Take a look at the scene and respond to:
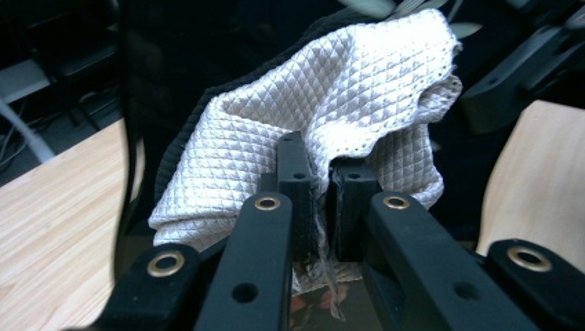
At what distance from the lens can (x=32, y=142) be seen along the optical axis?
62.38 inches

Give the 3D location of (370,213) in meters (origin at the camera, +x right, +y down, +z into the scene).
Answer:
(0.020, 0.012, 0.076)

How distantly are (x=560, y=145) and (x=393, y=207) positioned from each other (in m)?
0.38

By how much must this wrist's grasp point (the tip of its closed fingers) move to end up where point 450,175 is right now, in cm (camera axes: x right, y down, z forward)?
(7.2, 1.0, 3.7)

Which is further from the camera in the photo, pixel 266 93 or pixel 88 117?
pixel 88 117

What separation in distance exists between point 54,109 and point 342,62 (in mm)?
2215

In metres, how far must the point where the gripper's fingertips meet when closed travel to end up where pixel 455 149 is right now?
0.08

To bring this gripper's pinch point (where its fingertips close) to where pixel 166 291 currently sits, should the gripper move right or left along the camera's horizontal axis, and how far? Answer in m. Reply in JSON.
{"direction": "left", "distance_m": 0.027}

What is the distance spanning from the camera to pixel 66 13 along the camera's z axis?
1.20 m

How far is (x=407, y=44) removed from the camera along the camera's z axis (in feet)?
0.31

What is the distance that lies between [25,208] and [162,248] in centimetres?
42.3

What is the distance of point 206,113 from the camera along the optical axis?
0.341 feet

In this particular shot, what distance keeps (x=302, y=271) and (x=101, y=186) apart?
14.63 inches

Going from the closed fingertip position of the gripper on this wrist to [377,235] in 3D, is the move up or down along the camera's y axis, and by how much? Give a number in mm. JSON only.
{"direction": "down", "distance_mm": 21}

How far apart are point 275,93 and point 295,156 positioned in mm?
25

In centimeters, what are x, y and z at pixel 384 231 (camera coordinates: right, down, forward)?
(2.1, 1.5, 6.7)

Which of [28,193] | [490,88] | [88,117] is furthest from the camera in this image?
[88,117]

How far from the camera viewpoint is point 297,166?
0.286 ft

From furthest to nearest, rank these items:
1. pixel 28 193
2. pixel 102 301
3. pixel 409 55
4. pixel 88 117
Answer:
pixel 88 117, pixel 28 193, pixel 102 301, pixel 409 55

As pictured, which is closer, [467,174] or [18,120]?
[467,174]

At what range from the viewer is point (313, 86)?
10.2cm

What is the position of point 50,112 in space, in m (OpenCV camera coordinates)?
(-1.435, -0.317, 1.759)

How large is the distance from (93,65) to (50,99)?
62.5 centimetres

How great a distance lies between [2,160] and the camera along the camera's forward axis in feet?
5.11

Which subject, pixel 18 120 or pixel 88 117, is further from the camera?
pixel 18 120

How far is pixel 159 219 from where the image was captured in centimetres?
10.0

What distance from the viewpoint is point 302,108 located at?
106 mm
